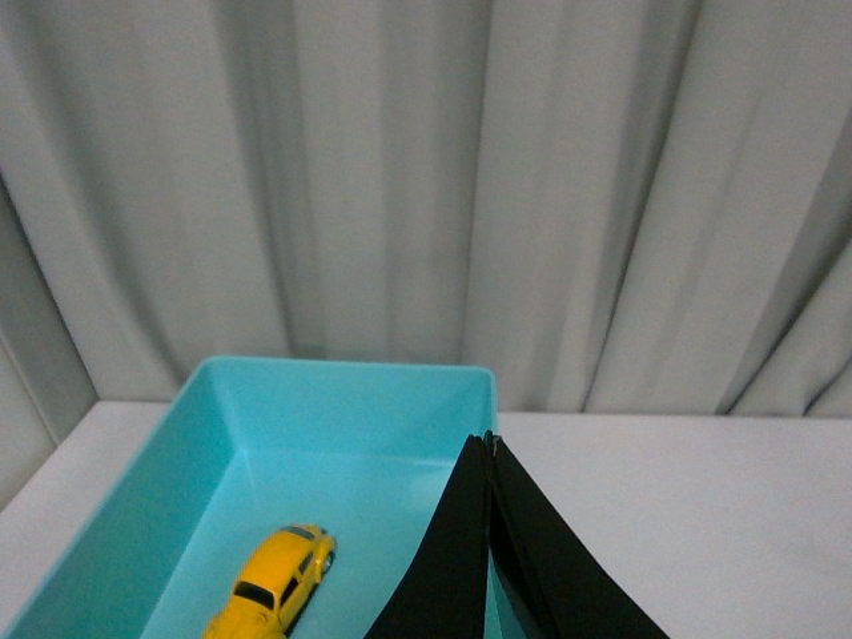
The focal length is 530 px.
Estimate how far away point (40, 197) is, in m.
0.41
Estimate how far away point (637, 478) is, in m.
0.47
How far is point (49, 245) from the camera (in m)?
0.43
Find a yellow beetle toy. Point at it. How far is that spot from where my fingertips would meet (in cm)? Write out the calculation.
Where the fingertips would meet: at (472, 439), depth ≈ 10.2 cm
Yellow beetle toy: at (276, 586), depth ≈ 33.4 cm
Forward = object depth - fingertip depth = 33.4 - 10.2 = 23.2 cm
Right of the fingertips ≈ -10.3 cm
Down from the fingertips ≈ 14.3 cm
Distance = √(forward² + right² + down²) = √(23.2² + (-10.3)² + 14.3²) = 29.1 cm
